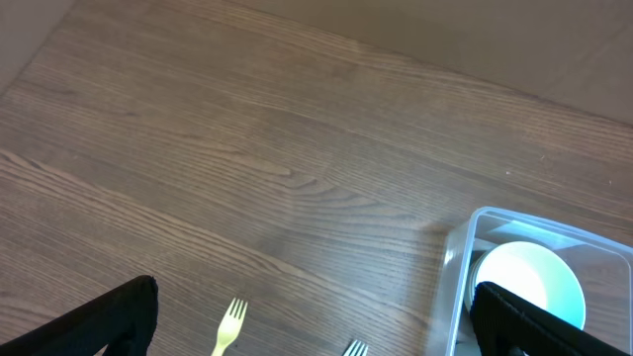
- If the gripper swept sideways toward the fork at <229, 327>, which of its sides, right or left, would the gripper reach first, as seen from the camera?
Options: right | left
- right
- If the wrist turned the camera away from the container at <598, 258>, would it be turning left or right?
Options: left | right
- left
